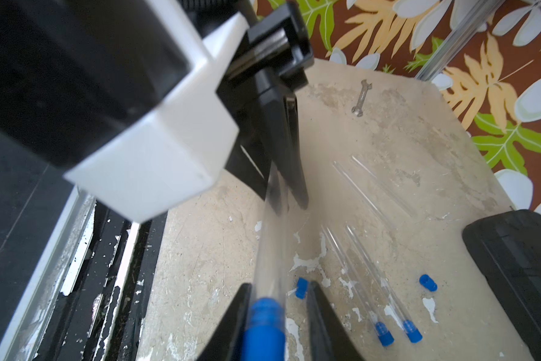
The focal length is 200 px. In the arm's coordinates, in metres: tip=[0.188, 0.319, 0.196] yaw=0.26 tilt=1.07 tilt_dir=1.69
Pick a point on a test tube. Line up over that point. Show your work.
Test tube: at (400, 313)
Where the gripper would land: (280, 294)
Error right in the image ≈ 0.220 m
Error up in the image ≈ 0.003 m
Image right, in the arm's axes = (cos(yaw), sin(yaw)) = (cos(0.26), sin(0.26)) = (0.966, 0.257)
Image up, in the arm's axes = (-sin(yaw), cos(yaw)) = (-0.257, 0.966)
Move = error right × image right + error up × image up = 0.220 × (0.966, 0.257) + 0.003 × (-0.257, 0.966) = (0.212, 0.059) m
New position = tip + move = (0.188, 0.319) + (0.212, 0.059) = (0.400, 0.378) m
Distance to move = √(0.212² + 0.059²) = 0.220 m
Lined up already (within 0.02 m)? 0.220 ≥ 0.02, so no
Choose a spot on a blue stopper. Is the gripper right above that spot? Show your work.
Blue stopper: at (427, 281)
Where the gripper would land: (280, 294)
Error right in the image ≈ 0.271 m
Error up in the image ≈ 0.041 m
Image right, in the arm's axes = (cos(yaw), sin(yaw)) = (cos(0.26), sin(0.26)) = (0.966, 0.257)
Image up, in the arm's axes = (-sin(yaw), cos(yaw)) = (-0.257, 0.966)
Move = error right × image right + error up × image up = 0.271 × (0.966, 0.257) + 0.041 × (-0.257, 0.966) = (0.251, 0.109) m
New position = tip + move = (0.188, 0.319) + (0.251, 0.109) = (0.439, 0.428) m
Distance to move = √(0.251² + 0.109²) = 0.274 m
Lined up (within 0.02 m)? 0.274 ≥ 0.02, so no
